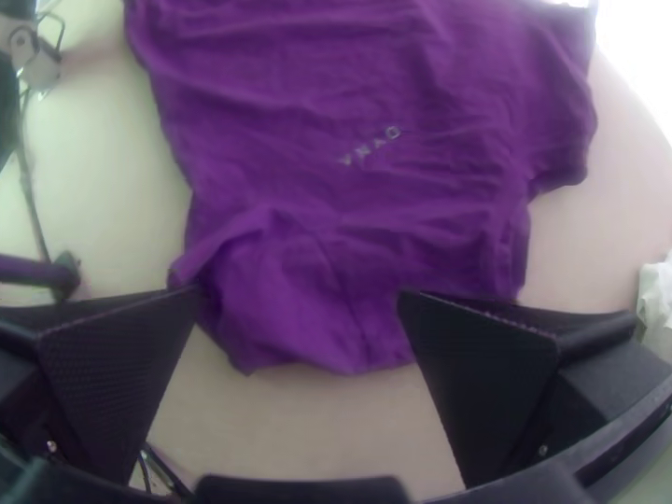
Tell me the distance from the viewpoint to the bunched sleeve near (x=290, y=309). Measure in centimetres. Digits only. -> 21.8
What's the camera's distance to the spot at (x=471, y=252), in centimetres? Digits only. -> 23.1
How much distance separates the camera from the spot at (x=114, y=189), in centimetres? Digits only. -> 26.5
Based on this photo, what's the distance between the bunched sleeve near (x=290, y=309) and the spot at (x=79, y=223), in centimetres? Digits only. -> 25.4
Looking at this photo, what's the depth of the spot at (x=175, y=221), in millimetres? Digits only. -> 260
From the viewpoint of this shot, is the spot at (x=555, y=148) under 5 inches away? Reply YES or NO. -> NO
